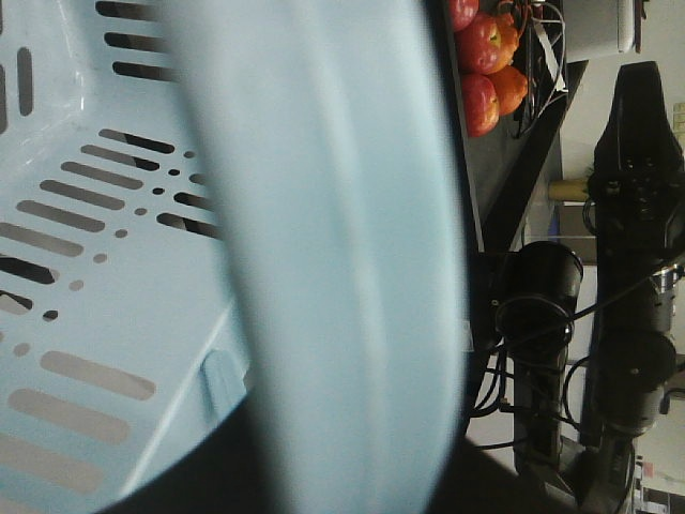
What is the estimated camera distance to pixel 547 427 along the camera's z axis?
42.5 centimetres

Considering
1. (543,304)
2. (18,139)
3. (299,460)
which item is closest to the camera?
(299,460)

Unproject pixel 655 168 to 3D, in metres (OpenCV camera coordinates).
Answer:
(0.207, -0.042, 0.338)

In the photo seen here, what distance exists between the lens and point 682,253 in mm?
346

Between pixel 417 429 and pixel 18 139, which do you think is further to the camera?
pixel 18 139

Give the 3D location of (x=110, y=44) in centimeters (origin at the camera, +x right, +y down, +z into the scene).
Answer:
(-12.1, -10.5, 29.4)

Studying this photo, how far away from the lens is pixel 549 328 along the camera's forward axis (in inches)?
18.10

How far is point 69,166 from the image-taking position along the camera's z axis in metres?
0.284

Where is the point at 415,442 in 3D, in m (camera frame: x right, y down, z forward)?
(0.009, 0.023, 0.058)

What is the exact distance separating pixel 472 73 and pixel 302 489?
0.834 metres

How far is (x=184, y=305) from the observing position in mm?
232

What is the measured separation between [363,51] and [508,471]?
2.28 inches

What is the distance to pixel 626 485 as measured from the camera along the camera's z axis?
17.24 inches

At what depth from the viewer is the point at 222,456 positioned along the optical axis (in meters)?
0.067

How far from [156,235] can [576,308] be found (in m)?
0.350

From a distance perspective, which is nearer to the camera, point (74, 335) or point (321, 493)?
point (321, 493)

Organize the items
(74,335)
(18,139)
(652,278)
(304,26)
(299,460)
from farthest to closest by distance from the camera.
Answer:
(652,278) > (18,139) > (74,335) > (299,460) > (304,26)

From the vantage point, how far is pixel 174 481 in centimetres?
6.4

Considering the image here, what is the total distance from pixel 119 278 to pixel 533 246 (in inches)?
15.58

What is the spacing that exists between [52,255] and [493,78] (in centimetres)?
76.9

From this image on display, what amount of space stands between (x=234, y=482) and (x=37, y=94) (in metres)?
0.275

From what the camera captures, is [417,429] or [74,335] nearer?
[417,429]

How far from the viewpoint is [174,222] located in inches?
10.78
